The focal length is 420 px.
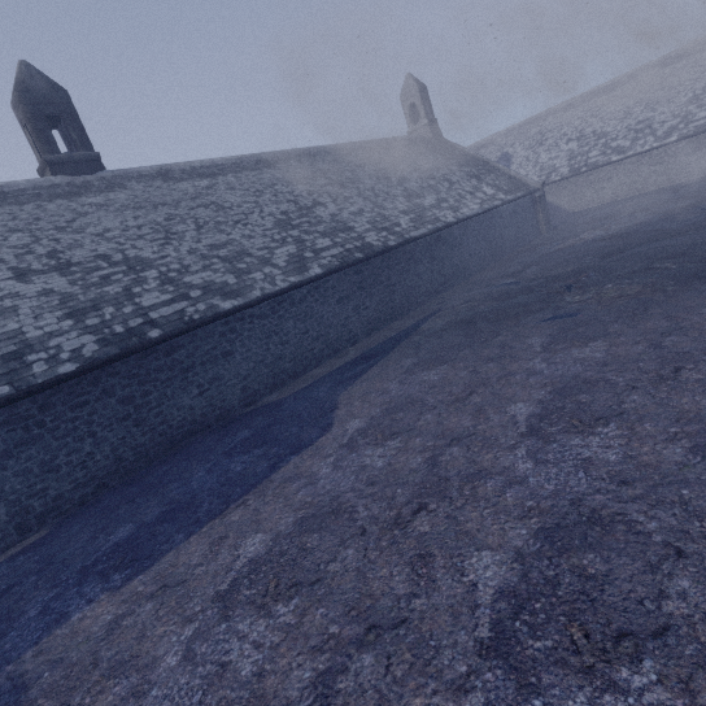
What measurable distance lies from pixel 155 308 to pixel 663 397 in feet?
37.6

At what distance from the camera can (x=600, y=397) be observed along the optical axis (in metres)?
6.45

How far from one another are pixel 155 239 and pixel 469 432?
1206cm

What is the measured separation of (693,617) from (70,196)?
1860cm

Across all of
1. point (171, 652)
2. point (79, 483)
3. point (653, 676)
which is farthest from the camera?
point (79, 483)

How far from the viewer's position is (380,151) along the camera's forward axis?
2493cm

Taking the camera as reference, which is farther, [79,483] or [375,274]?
[375,274]

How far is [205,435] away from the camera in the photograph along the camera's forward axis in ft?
37.4

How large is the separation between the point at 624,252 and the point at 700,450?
496 inches

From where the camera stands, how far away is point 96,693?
4536mm

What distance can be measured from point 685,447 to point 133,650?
270 inches

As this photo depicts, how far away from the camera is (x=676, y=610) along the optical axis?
10.7 feet

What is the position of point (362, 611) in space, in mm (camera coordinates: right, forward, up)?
(105, 4301, -2630)

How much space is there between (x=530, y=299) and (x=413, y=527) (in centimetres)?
1019

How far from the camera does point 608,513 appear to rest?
4.36m

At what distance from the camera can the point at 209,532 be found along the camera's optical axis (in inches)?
265

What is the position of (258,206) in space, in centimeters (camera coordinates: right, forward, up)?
(-382, 1687, 598)

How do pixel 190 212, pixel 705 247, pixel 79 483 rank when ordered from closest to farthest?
pixel 79 483
pixel 705 247
pixel 190 212

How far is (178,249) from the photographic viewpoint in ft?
44.7

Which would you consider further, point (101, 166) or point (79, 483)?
point (101, 166)

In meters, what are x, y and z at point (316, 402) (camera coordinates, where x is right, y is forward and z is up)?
(-0.95, 10.82, -1.28)

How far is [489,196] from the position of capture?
23522mm
